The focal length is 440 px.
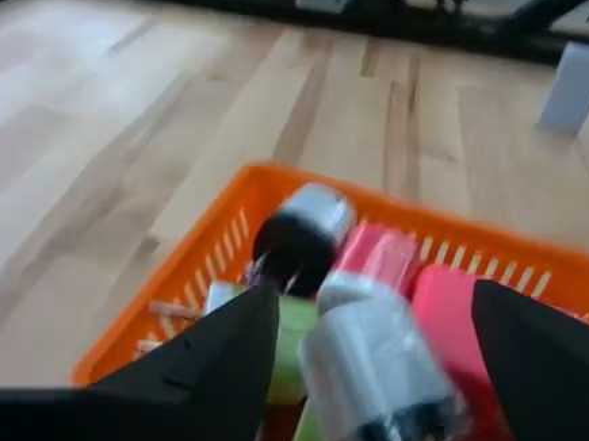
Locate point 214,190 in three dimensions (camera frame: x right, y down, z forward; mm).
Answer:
(-46, -18, 264)

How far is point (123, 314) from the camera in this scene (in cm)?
13.4

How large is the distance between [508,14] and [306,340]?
0.459m

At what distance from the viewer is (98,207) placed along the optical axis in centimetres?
24.9

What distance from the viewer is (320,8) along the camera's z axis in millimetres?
448

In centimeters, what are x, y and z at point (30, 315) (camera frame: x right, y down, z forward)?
(-11.2, 4.1, 19.8)

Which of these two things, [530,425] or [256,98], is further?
[256,98]

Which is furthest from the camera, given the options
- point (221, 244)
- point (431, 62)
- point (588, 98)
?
point (431, 62)

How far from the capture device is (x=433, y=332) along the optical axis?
0.123m

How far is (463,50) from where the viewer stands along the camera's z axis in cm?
43.4

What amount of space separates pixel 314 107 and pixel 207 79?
0.304 feet

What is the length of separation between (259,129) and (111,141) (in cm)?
9.6

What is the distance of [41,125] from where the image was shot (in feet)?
0.996

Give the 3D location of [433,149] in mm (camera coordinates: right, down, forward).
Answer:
(100, -51, 306)

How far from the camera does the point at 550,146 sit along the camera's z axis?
0.317m

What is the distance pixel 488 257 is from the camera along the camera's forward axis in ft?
0.561

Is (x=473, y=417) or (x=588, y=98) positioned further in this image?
(x=588, y=98)

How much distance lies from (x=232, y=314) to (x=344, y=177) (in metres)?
0.202

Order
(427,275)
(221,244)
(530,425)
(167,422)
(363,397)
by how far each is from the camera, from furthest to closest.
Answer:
(221,244) → (427,275) → (363,397) → (530,425) → (167,422)

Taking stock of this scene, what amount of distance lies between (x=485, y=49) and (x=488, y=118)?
13.2 centimetres

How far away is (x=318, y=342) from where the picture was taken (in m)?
0.109

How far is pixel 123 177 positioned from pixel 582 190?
297 millimetres

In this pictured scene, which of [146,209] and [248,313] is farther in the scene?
[146,209]
